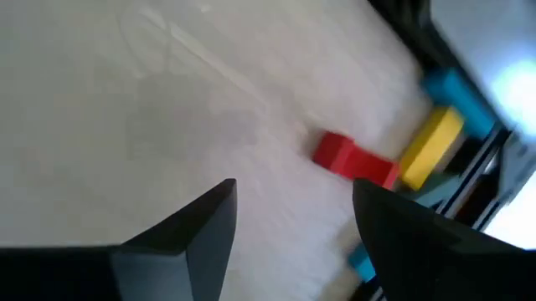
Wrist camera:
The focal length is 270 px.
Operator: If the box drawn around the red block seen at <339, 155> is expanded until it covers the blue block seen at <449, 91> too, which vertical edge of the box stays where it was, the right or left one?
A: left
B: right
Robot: A
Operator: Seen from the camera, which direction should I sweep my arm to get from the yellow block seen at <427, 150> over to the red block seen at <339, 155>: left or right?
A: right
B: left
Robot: B
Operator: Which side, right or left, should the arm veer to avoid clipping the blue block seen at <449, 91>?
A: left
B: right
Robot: A
